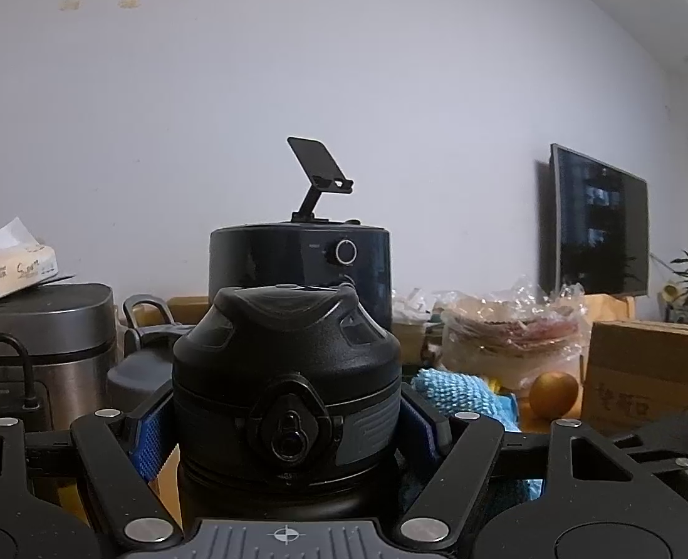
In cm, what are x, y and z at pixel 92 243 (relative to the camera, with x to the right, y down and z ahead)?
(-50.0, -7.4, 83.3)

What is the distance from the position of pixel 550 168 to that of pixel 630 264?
73.8 cm

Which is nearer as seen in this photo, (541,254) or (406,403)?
(406,403)

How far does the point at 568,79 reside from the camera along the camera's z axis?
167.7 cm

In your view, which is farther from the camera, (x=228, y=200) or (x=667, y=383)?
(x=228, y=200)

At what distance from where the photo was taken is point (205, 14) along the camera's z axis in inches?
36.16

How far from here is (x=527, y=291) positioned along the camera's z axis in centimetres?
88.1

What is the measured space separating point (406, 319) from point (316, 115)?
55.4 centimetres

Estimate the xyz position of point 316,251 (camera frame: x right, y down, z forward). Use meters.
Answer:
(-0.036, -0.036, 0.600)

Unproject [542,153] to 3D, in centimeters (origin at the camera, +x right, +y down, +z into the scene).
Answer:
(74.5, -46.2, 157.2)

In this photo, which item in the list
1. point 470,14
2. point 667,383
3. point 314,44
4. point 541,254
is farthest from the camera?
point 541,254

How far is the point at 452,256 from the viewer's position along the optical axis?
4.401 feet

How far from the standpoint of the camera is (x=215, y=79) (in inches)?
37.22

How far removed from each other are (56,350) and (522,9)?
6.194ft

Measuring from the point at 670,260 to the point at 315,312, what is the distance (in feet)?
10.048

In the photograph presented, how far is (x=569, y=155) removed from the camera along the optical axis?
1.526m

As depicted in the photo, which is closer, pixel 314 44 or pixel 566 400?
pixel 566 400

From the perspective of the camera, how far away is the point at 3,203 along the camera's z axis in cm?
72.8

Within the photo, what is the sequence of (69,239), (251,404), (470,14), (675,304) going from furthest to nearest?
(675,304) → (470,14) → (69,239) → (251,404)

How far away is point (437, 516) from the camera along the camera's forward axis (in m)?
0.067

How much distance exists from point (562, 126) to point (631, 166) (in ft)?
2.352

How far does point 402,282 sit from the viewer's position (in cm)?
124.6

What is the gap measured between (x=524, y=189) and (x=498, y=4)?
2.311 feet
